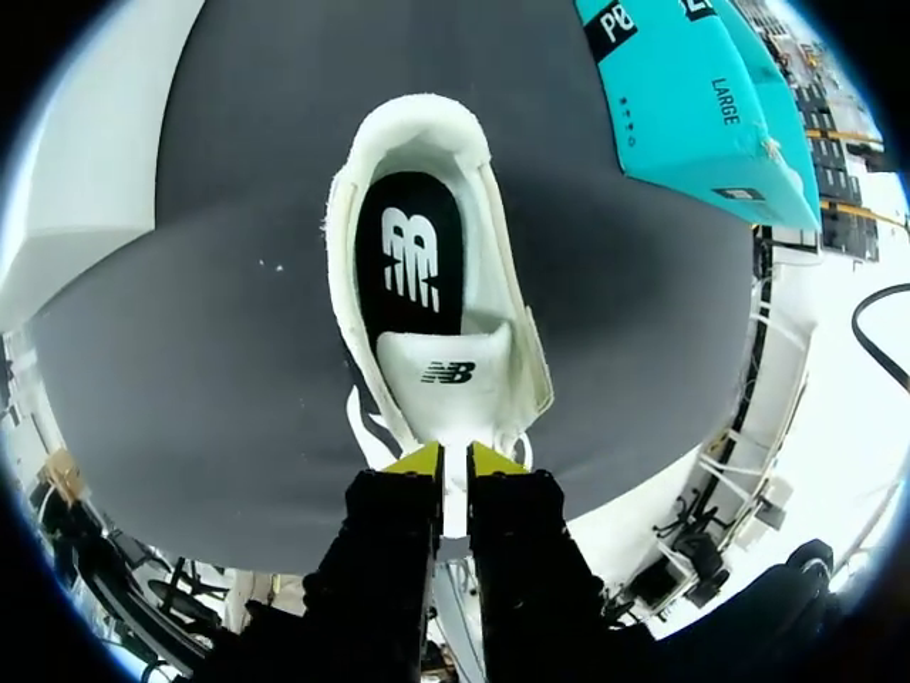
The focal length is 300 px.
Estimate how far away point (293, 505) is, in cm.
22.2
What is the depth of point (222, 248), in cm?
16.0
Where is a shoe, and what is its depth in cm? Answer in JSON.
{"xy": [434, 319], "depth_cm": 17.4}
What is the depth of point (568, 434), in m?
0.28
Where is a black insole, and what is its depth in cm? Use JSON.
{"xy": [408, 245], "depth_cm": 15.6}
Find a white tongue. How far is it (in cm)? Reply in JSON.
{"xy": [447, 383], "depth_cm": 12.0}
